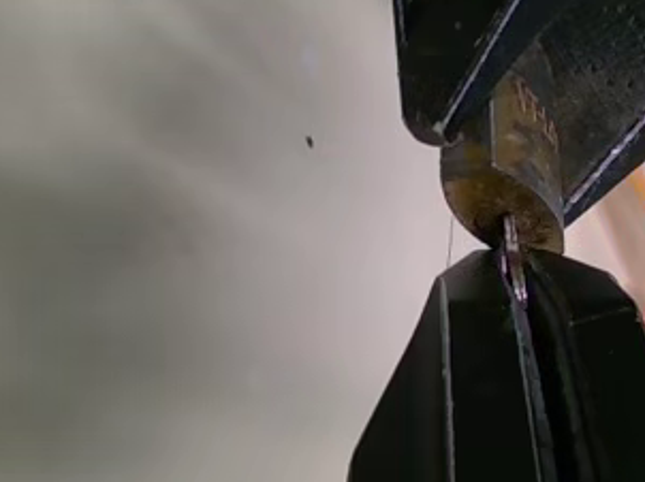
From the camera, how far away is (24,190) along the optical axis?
0.531 ft

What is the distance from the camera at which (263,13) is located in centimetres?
22.1

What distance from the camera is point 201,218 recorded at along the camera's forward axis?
0.642ft

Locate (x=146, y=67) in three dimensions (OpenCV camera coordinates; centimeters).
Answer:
(-3.9, -3.8, 18.9)

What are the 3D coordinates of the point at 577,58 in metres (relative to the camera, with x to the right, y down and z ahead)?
(0.035, -0.025, 0.114)

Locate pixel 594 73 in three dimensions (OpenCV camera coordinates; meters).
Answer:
(0.038, -0.023, 0.114)

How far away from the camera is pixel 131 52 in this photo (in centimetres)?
18.6

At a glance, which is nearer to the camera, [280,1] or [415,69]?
[415,69]

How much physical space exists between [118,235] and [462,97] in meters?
0.107

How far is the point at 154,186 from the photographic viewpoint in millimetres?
186

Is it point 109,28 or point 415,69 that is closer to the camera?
point 415,69

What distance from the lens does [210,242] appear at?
0.196 m

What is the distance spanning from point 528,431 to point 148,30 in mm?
151

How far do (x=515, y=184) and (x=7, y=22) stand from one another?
115mm

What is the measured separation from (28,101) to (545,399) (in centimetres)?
12.8

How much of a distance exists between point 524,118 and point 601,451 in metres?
0.040

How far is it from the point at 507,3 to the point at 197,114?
0.413 ft

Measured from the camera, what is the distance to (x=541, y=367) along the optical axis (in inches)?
2.85

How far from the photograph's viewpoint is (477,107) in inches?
3.42

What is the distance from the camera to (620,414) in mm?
63
